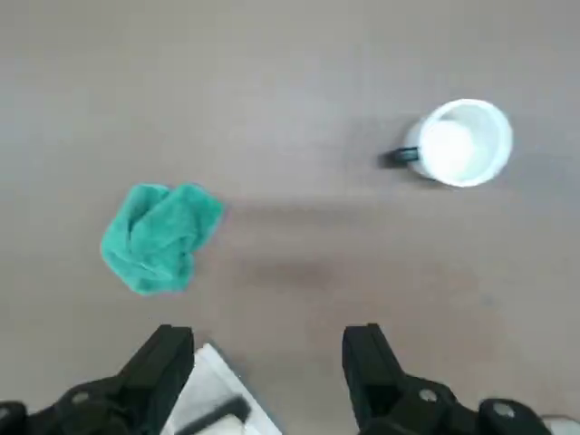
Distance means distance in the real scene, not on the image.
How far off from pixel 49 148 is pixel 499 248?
647mm

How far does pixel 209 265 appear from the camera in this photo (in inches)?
19.98

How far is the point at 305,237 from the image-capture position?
49.6 cm

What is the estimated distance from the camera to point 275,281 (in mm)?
509

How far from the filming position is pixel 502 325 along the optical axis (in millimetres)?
511

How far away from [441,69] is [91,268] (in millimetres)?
563

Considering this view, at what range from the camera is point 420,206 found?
0.484 meters

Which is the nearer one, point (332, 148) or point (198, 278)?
point (332, 148)

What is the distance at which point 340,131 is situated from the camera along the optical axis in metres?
0.470

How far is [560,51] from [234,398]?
659 mm

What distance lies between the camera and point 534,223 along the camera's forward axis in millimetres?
483

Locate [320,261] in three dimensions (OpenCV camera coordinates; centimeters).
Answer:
(3.9, 5.7, 50.2)

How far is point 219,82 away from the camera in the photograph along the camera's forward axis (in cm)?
46.3

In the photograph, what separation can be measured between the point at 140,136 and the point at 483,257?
0.507m

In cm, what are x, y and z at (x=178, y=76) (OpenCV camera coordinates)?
(-15.3, -19.3, 46.4)

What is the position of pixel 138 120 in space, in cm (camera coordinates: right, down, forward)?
(-21.1, -13.7, 47.5)

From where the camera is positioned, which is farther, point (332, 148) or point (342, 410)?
point (342, 410)

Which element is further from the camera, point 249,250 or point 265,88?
point 249,250

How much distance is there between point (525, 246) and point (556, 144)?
5.65 inches

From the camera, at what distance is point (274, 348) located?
52.7 centimetres

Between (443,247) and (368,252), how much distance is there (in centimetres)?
10.6
